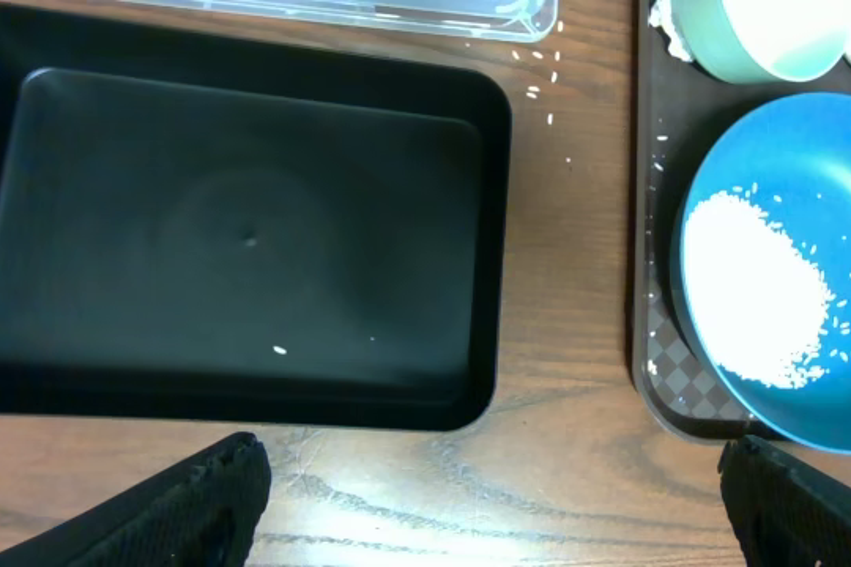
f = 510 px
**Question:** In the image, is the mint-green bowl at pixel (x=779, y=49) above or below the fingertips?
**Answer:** above

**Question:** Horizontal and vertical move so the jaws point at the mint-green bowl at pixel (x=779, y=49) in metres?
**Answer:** 0.186 m to the right, then 0.065 m up

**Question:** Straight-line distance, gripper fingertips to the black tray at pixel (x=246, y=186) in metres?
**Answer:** roughly 0.241 m

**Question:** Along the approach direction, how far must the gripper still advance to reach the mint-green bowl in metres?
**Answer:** roughly 0.295 m

